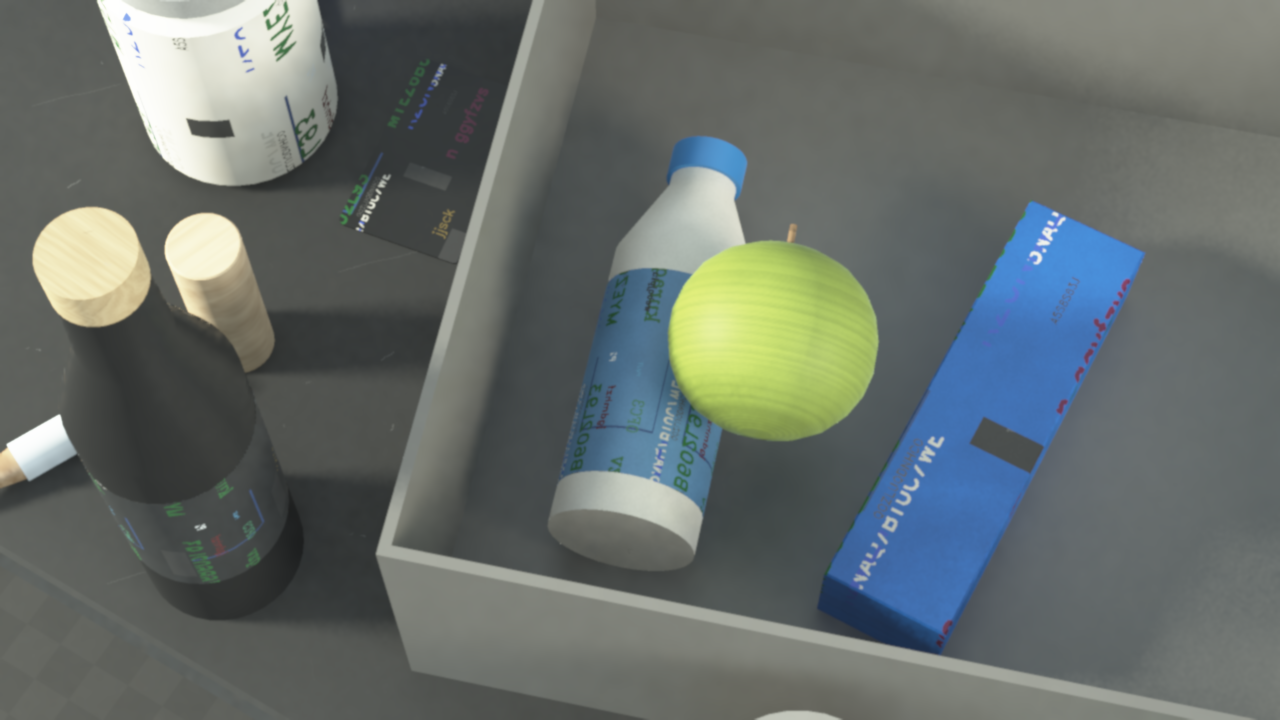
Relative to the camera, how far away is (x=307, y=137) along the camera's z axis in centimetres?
89.2

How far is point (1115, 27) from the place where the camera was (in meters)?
0.867

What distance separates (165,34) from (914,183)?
1.002 ft

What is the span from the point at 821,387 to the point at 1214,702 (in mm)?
195

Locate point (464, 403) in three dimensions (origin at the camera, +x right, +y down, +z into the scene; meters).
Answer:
(-0.063, 0.016, 0.794)

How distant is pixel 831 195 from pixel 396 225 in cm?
17.8

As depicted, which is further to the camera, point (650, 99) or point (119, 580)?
point (650, 99)

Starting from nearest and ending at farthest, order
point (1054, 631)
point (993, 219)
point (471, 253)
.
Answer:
point (471, 253) < point (1054, 631) < point (993, 219)

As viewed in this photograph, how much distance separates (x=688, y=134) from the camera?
2.990 feet

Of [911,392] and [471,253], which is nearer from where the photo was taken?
[471,253]

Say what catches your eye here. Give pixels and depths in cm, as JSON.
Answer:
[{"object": "cylinder", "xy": [221, 284], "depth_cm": 80.2}, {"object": "card", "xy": [429, 163], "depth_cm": 90.8}]

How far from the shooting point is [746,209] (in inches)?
35.26

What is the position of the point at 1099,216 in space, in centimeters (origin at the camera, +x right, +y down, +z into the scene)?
(18.7, -5.8, 89.4)

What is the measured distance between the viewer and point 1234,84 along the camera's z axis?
0.884 meters

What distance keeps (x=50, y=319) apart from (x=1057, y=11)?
418 mm

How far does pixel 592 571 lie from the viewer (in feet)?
2.715

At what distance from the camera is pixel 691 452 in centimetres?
79.8

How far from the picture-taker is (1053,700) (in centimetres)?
69.3
